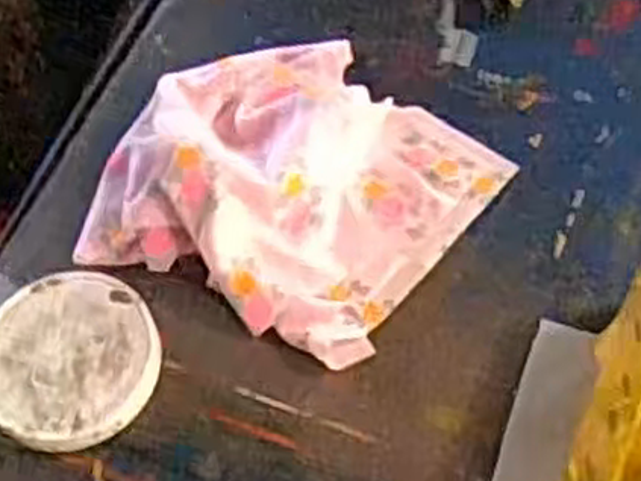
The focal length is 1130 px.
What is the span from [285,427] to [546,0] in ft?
1.042

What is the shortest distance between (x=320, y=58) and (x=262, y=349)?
19.1 centimetres

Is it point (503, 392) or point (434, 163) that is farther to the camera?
point (434, 163)

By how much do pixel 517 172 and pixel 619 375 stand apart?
15.9 cm

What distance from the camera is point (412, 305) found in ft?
1.960

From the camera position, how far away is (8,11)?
7.540 feet

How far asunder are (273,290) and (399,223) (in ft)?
0.266

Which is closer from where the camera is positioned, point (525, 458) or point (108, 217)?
point (525, 458)

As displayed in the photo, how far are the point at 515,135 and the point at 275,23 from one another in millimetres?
178

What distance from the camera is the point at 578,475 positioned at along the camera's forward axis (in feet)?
1.642

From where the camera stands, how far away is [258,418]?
57.0 cm

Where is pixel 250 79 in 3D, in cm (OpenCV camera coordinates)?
(-4.2, -9.6, 67.0)

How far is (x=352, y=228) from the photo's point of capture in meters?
0.619

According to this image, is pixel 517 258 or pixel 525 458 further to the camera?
pixel 517 258

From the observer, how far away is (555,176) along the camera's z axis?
0.634 meters

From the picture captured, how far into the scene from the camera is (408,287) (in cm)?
60.3

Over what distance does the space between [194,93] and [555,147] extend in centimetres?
21.5

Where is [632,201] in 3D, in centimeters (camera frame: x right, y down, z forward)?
(17.0, -2.2, 62.1)

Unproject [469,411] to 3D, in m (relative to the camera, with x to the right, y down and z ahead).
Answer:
(0.073, 0.084, 0.564)

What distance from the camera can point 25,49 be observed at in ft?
7.604

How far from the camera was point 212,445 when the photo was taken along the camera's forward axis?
565 mm
